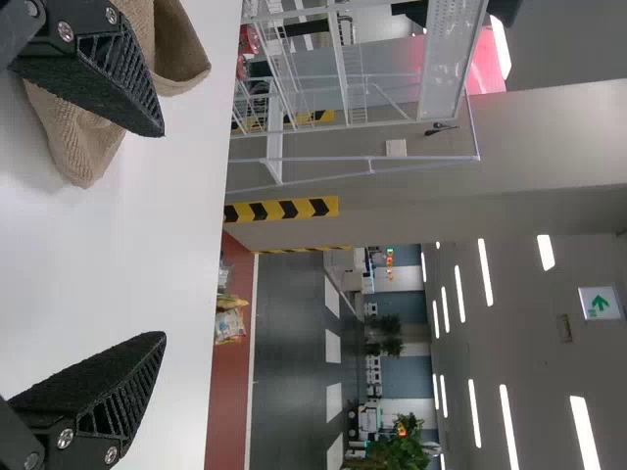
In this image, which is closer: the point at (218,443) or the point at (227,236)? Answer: The point at (218,443)
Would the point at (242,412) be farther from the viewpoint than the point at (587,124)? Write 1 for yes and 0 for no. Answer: 1
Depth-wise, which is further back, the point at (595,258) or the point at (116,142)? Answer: The point at (595,258)
